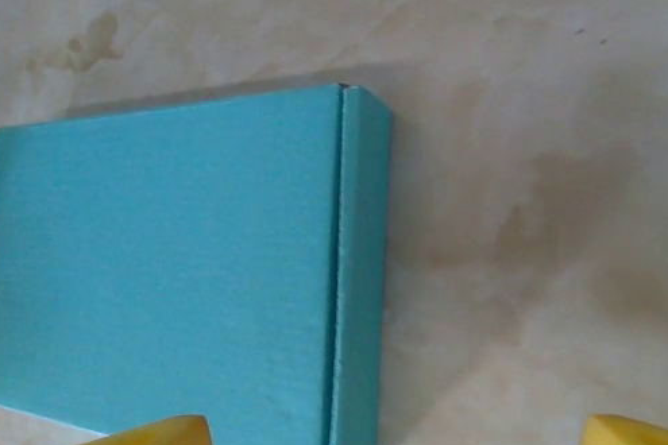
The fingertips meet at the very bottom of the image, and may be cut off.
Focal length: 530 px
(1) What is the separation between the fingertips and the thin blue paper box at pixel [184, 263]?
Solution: 13.1 cm
